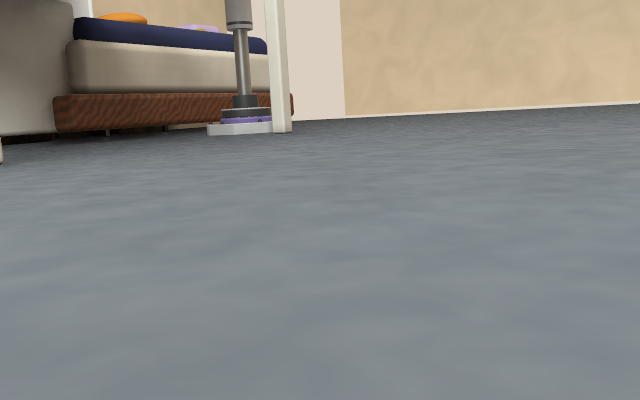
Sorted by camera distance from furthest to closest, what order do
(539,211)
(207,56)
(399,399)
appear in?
(207,56), (539,211), (399,399)

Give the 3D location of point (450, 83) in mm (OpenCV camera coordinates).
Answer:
(1497, -1337, 6774)

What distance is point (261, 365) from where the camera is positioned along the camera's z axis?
0.188 meters

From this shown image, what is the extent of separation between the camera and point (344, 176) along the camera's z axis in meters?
0.704

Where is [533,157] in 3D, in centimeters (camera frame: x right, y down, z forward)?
(28.9, -5.7, 79.8)

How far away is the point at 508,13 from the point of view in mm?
6322

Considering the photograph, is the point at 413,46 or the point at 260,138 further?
the point at 413,46

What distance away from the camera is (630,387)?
16.0 cm

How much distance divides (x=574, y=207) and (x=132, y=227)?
1.068 ft

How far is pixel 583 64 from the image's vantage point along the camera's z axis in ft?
19.745

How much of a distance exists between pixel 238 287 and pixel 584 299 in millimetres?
148

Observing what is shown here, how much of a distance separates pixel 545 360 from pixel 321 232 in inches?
8.69

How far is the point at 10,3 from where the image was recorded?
2562 millimetres

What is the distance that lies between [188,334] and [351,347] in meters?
0.063

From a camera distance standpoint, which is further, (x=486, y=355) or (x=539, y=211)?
(x=539, y=211)

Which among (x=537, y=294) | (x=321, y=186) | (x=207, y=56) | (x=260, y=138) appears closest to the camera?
(x=537, y=294)

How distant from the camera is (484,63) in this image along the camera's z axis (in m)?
6.537

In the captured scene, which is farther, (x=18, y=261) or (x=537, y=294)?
(x=18, y=261)

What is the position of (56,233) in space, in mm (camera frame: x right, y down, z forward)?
(-197, 25, 441)

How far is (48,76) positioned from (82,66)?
6.16 inches

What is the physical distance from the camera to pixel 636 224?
35.7 centimetres

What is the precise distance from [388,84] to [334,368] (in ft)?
23.603

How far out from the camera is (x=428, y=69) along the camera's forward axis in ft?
22.589
